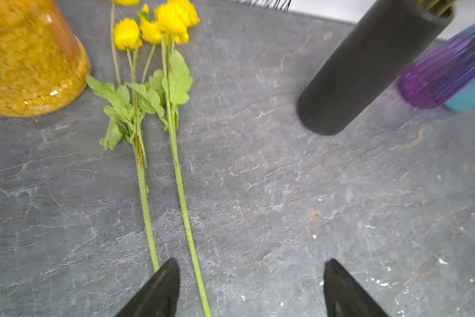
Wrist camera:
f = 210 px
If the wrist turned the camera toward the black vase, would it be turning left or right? right
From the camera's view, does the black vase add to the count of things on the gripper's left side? no
